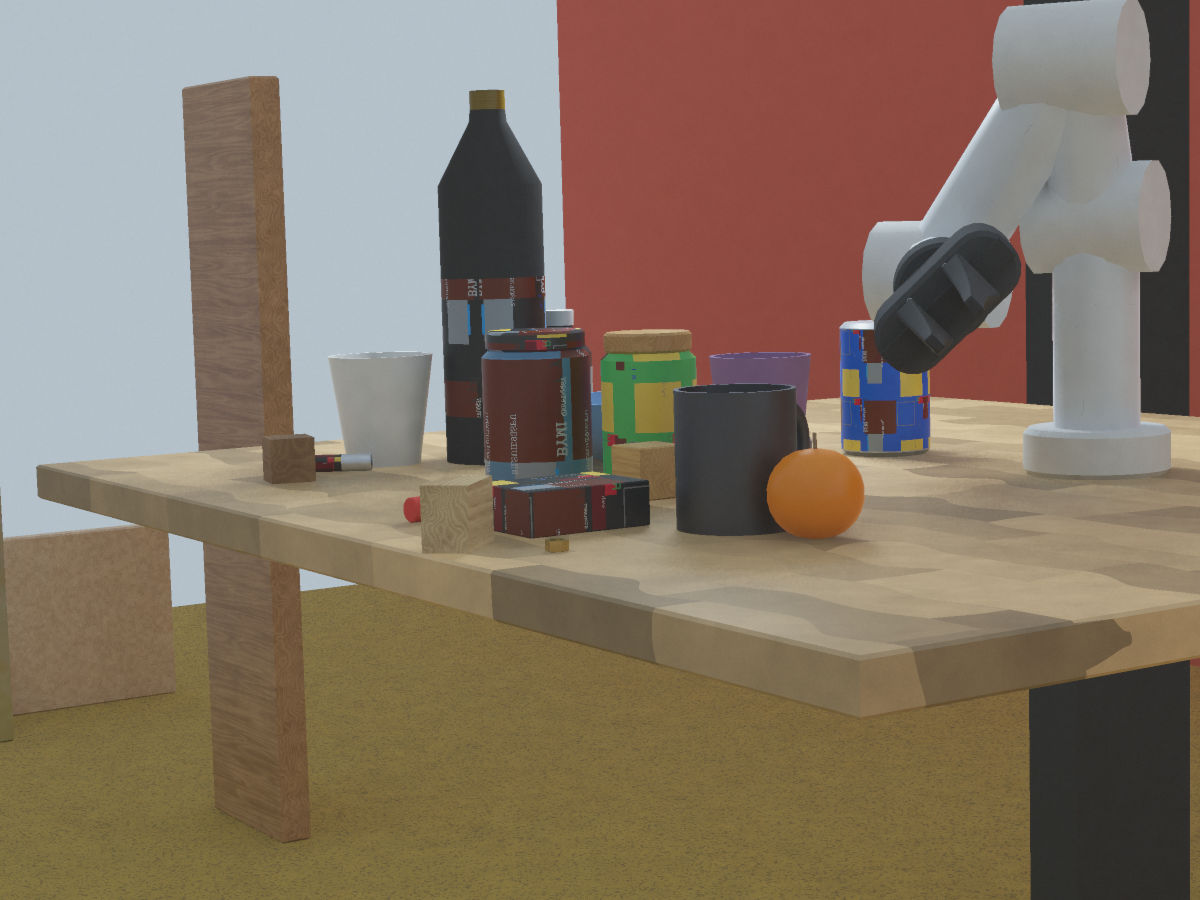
### As seen in the photo, which lies farther from the camera: the cup located at [382, 404] or the box located at [569, 504]?
the cup

### Looking at this photo, what's the depth of the block located at [456, 514]?
135 cm

### does the surface at [607, 856] exceed 800 cm in distance from the camera
Reply YES or NO.
NO

### Would you say the surface at [441, 200] is behind the surface at [1027, 762], depth-wise, from the camera's view? Reply YES or NO.
NO

### farther from camera: the surface at [702, 358] than the surface at [1089, 588]? Reply YES or NO.
YES

